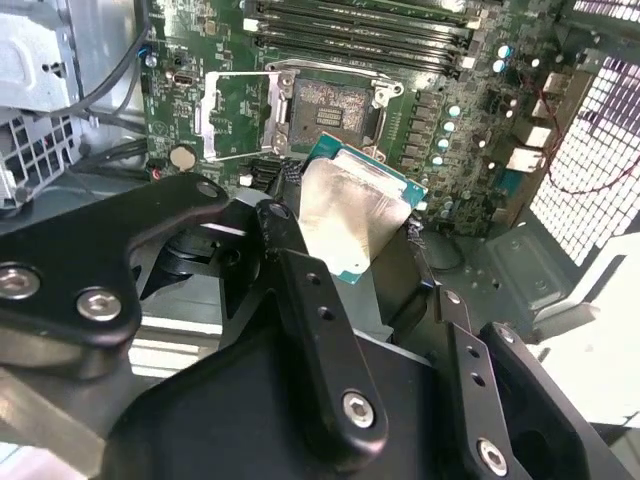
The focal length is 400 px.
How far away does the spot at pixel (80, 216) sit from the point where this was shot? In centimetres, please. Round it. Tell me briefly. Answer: The depth of the spot at pixel (80, 216) is 7 cm.
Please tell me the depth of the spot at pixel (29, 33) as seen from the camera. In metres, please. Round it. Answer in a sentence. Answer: Measured from the camera, the spot at pixel (29, 33) is 0.20 m away.
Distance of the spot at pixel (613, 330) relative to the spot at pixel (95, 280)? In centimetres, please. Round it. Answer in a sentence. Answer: The actual distance between the spot at pixel (95, 280) and the spot at pixel (613, 330) is close to 28 cm.
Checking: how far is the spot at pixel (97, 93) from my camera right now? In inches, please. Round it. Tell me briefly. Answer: The depth of the spot at pixel (97, 93) is 10 in.
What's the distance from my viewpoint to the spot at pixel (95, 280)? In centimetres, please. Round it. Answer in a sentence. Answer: From the lens, the spot at pixel (95, 280) is about 6 cm away.
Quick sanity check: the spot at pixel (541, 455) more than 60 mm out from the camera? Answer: yep
